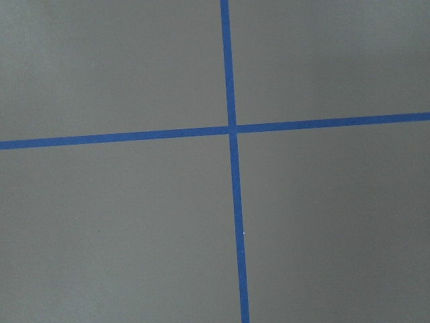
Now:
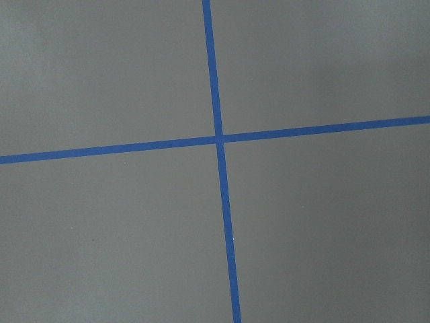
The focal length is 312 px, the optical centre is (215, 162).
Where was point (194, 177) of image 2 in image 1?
[205, 168]
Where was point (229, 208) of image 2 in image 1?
[240, 201]
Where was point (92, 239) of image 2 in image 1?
[98, 230]
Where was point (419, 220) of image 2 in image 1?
out of view
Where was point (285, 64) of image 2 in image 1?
[303, 53]
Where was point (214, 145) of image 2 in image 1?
[227, 135]
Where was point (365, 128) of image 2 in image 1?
[384, 123]
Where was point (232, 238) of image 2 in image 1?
[243, 232]
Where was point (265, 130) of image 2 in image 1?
[281, 121]
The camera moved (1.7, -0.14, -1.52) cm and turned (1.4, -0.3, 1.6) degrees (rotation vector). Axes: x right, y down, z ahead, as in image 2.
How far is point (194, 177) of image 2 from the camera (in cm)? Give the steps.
Match in image 1: (205, 168)
Lens distortion: small
With the camera's turn undone = (205, 168) rotated by (-1.4, 0.3, -1.6) degrees = (207, 176)
Shift in x = 207 - 194 = 13 px
Pixels from centre = 207 - 215 = -8 px
Depth = (focal length · move right - pixels from centre · move ahead) / shift = (312 · 1.7 - (-8) · (-1.52)) / 13 = (530.4 - 12.16) / 13 = 518.24 / 13 = 39.9 cm
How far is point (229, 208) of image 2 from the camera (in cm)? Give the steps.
Match in image 1: (240, 201)
Lens distortion: small
With the camera's turn undone = (240, 201) rotated by (-1.4, 0.3, -1.6) degrees = (243, 208)
Shift in x = 243 - 229 = 14 px
Pixels from centre = 243 - 215 = 28 px
Depth = (focal length · move right - pixels from centre · move ahead) / shift = (312 · 1.7 - 28 · (-1.52)) / 14 = (530.4 - (-42.56)) / 14 = 572.96 / 14 = 40.9 cm
